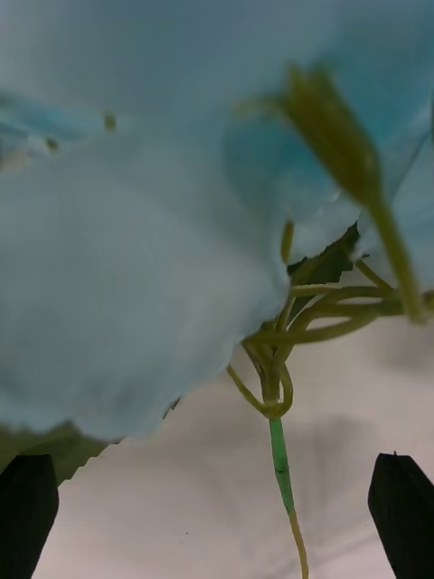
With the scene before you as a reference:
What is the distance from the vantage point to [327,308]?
4.30 inches

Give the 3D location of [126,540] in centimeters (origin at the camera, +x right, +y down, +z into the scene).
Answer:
(-3.8, 10.9, 15.2)

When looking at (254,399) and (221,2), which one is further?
(254,399)

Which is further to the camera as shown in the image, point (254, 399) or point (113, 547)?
point (113, 547)

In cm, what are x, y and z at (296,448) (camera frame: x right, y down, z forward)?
(3.2, 6.2, 13.8)

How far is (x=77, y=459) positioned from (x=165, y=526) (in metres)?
0.053

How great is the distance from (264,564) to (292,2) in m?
0.216

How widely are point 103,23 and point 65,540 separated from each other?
184 millimetres

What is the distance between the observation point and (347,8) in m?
0.077

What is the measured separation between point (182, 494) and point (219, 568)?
0.185 feet

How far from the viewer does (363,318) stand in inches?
4.50

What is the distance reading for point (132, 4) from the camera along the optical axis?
78 mm

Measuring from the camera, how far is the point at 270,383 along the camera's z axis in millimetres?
121

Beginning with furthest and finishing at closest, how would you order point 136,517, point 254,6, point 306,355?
point 136,517
point 306,355
point 254,6

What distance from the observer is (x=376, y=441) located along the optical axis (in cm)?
14.1

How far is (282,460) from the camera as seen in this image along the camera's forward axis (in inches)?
5.52

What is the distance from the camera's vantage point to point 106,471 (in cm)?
13.4
